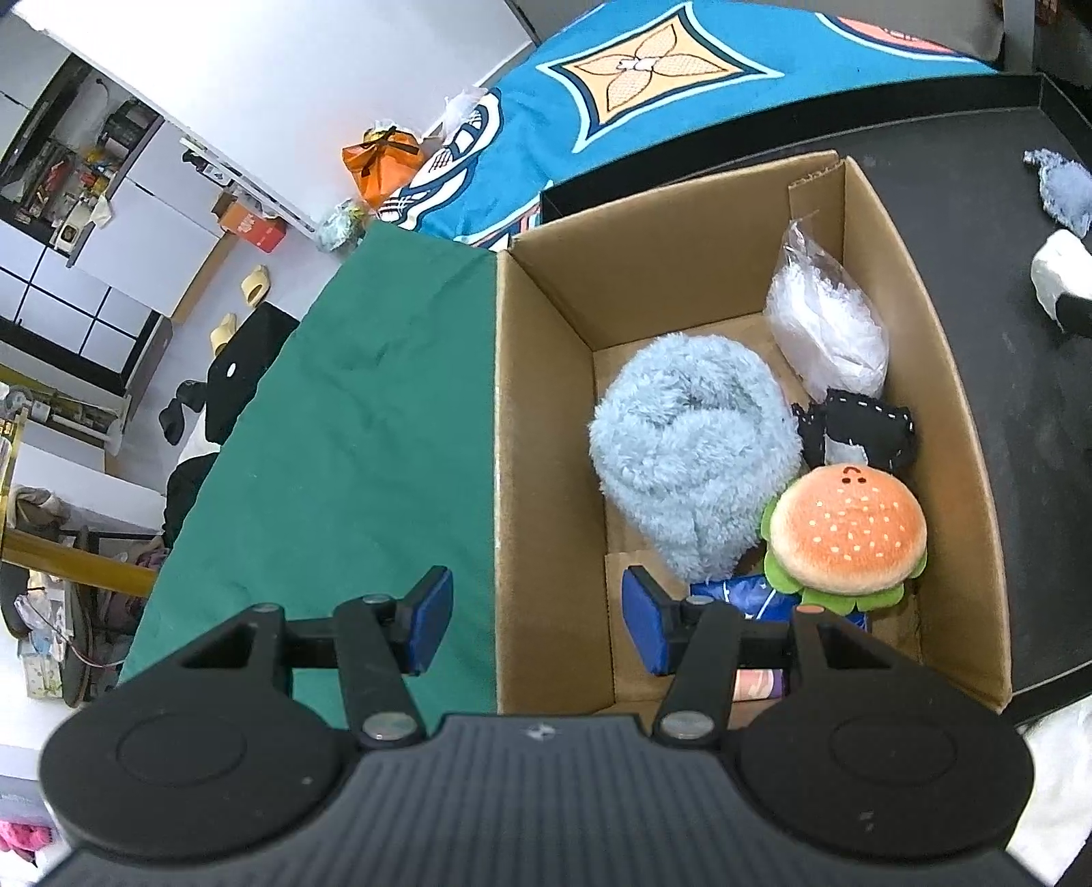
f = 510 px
Prompt: Need to know the nearer one: the open brown cardboard box or the green cloth.
Options: the green cloth | the open brown cardboard box
Response: the open brown cardboard box

Prompt: depth of the orange burger plush
Options: 6 cm | 3 cm | 13 cm | 1 cm
Response: 13 cm

Prompt: How about the fluffy pale-blue rolled towel, does it exceed 3 cm across?
Options: No | Yes
Response: Yes

